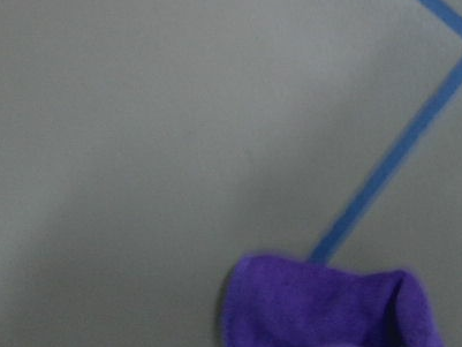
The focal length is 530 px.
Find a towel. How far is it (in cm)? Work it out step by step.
Position in the image: (298, 319)
Edges: (222, 316), (432, 316)
Span in pixels = 432 − 222 = 210 px
Real span ≈ 10.9 cm
Distance = focal length × real span / span in pixels = 530 × 10.9 / 210 = 27.5 cm
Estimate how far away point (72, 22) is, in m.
0.29
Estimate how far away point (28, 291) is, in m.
0.27
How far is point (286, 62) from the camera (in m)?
0.30
